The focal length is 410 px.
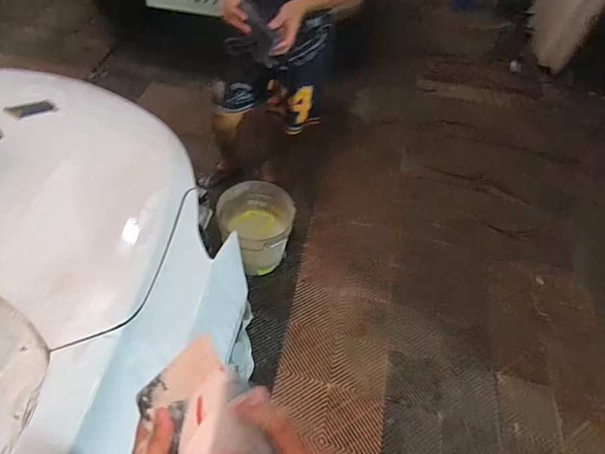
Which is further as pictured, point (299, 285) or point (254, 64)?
point (299, 285)

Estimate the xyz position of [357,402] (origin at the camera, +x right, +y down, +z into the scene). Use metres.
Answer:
(0.196, 0.657, 1.570)

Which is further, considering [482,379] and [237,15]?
[482,379]

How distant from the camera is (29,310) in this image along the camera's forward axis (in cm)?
59.3

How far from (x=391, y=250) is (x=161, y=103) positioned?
5.484 ft

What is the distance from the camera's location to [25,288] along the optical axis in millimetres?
615

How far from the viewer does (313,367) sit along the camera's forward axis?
1.646m

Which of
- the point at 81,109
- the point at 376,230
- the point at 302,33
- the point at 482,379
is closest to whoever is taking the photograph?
the point at 81,109

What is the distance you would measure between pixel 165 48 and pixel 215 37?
0.325 metres

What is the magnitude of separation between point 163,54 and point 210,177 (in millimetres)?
858

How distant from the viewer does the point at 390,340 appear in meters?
1.748

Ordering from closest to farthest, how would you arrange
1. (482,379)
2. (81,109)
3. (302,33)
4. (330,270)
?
(81,109) < (302,33) < (482,379) < (330,270)

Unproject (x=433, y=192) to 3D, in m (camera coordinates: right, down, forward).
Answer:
(0.783, -0.210, 2.616)

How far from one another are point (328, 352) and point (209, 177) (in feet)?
3.314

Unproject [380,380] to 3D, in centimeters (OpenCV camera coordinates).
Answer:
(29.1, 59.5, 163.7)

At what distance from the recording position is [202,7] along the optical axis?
2009 mm

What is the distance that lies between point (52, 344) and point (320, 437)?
45.66 inches

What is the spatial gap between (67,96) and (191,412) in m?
1.085

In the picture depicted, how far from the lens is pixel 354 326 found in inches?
70.02

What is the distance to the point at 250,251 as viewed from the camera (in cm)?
175.7

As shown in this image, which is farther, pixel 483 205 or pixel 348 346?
pixel 483 205

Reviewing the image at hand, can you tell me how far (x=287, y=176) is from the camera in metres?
2.204

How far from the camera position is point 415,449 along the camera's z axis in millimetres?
1522
